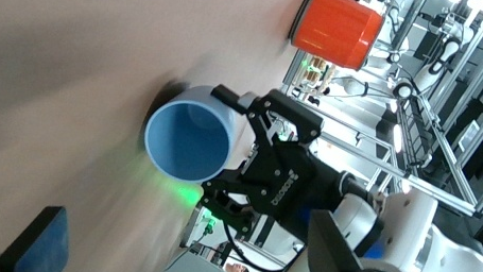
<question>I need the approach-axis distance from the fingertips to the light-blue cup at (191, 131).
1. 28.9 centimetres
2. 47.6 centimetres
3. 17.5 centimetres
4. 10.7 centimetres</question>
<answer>1</answer>
